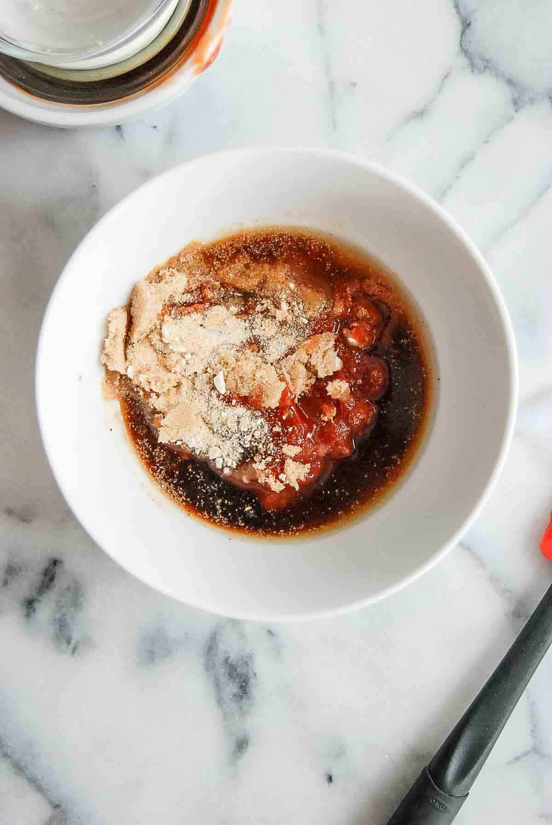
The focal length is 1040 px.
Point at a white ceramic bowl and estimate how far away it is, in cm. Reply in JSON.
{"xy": [359, 541], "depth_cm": 35.2}
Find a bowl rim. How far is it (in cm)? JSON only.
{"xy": [463, 242], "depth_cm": 32.3}
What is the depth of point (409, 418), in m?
0.361
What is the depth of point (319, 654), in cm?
37.2
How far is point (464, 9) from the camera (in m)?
0.363
